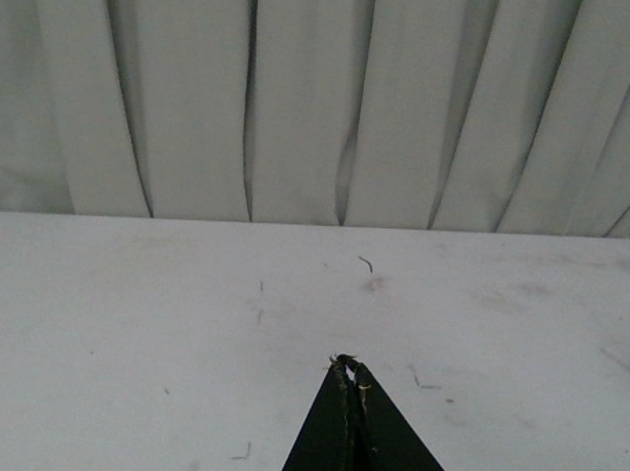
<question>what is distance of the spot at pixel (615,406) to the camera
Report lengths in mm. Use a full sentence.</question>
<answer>From where the picture was taken, the spot at pixel (615,406) is about 460 mm away.</answer>
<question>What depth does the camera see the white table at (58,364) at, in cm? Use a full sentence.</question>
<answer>Measured from the camera, the white table at (58,364) is 45.6 cm away.</answer>
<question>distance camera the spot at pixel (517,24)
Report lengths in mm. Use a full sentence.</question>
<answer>The estimated depth of the spot at pixel (517,24) from the camera is 542 mm.</answer>
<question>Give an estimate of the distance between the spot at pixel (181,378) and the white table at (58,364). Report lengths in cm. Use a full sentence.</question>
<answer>Going straight from the spot at pixel (181,378) to the white table at (58,364) covers 10.7 cm.</answer>
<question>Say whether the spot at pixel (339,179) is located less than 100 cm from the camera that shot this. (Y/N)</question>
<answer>Y.</answer>
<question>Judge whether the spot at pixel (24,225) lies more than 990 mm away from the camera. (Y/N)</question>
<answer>N.</answer>
